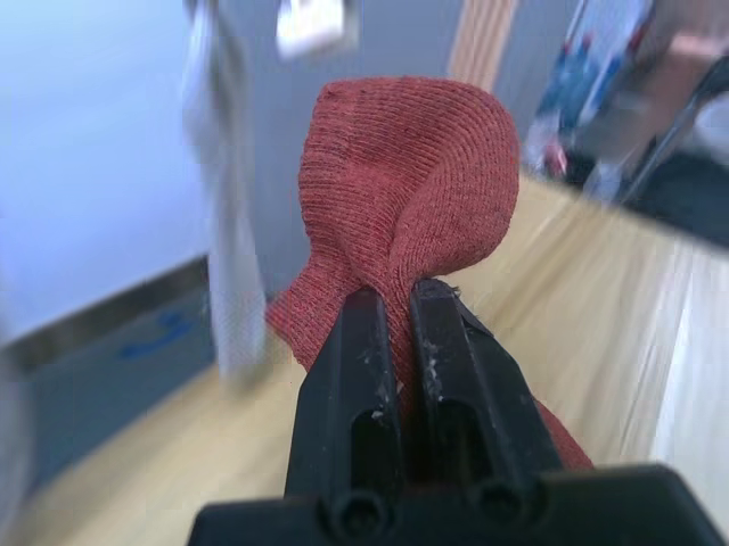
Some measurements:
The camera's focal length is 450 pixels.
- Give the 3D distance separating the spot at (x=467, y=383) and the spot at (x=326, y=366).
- 2.3 cm
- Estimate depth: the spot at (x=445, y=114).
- 10.8 cm
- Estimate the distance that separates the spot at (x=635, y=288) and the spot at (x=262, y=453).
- 38.4 cm
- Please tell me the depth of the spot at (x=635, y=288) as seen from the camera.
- 44.8 cm
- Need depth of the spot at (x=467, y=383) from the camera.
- 6.5 cm
